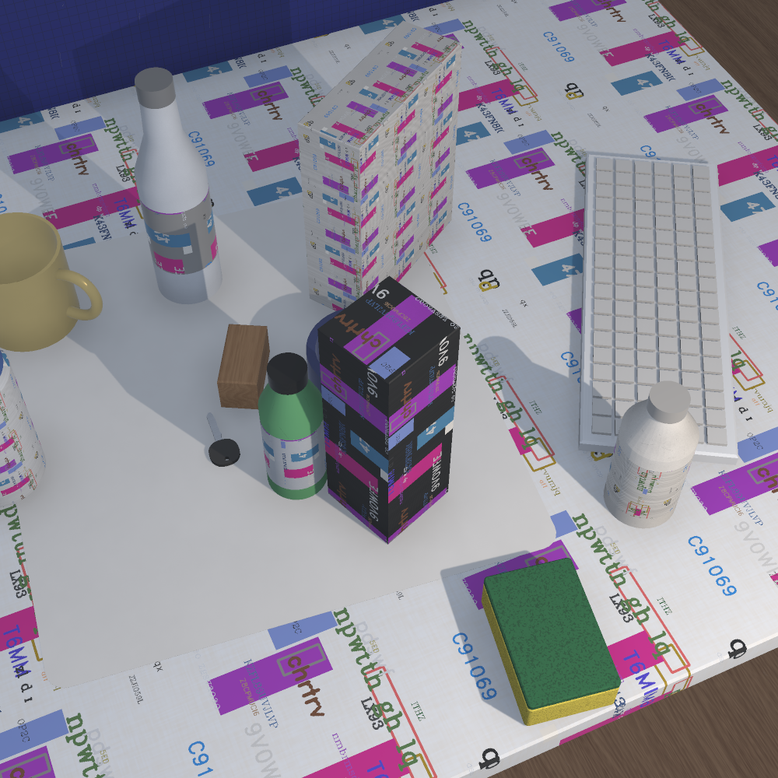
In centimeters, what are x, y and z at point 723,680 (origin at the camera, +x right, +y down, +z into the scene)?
(50.4, 43.9, 186.0)

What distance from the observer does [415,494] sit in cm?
95.9

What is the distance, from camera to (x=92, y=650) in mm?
922

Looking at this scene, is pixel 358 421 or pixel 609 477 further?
pixel 609 477

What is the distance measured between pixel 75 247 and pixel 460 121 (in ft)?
1.37

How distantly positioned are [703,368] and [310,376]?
0.34 metres

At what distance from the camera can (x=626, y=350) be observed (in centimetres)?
108.0

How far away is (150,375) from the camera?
1.08m

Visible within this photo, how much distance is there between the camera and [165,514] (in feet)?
3.27

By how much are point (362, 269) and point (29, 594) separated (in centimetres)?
38.0

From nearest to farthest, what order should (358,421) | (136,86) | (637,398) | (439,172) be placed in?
(358,421) → (136,86) → (637,398) → (439,172)

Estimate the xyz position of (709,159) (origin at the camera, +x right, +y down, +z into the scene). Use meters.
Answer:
(0.326, -0.233, 1.257)

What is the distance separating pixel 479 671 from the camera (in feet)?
3.00

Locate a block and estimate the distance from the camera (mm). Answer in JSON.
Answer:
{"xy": [243, 366], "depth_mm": 1041}

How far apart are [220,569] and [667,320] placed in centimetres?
45.3

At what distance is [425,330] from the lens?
84.3 cm

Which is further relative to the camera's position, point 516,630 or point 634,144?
point 634,144

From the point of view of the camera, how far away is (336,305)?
1.12 meters
